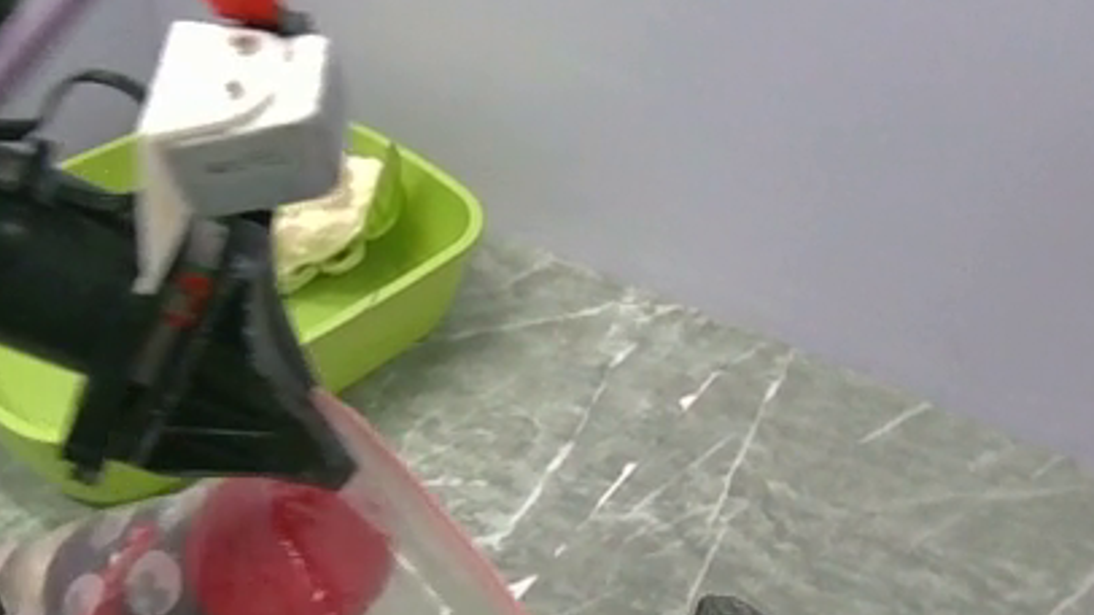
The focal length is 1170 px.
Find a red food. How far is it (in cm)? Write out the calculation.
Pixel: (289, 559)
Endpoints: (188, 552), (385, 585)
Size in pixels = sqrt((385 - 188)**2 + (585 - 552)**2) = 200 px
True size ~ 7.6 cm
Depth = focal length * true size / size in pixels = 1170 * 7.6 / 200 = 44.5 cm
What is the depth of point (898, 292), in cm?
72.4
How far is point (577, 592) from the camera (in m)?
0.648
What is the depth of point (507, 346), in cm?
80.1
